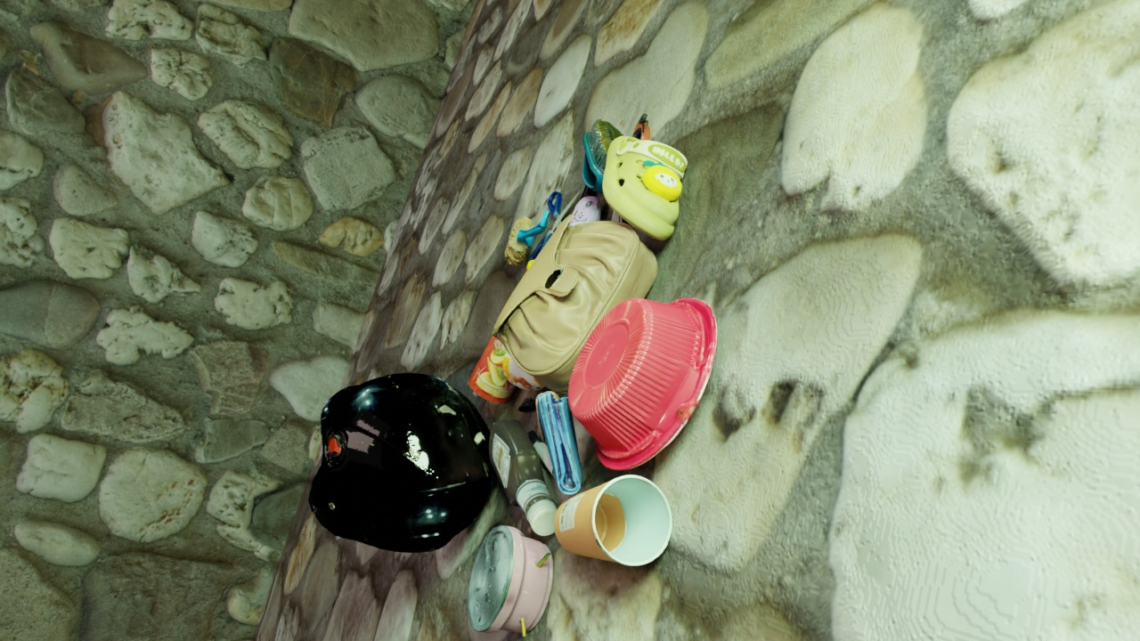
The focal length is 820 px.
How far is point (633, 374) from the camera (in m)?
0.780
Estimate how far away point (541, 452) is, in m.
1.005
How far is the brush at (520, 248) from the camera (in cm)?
129.4
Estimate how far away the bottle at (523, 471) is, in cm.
100.6
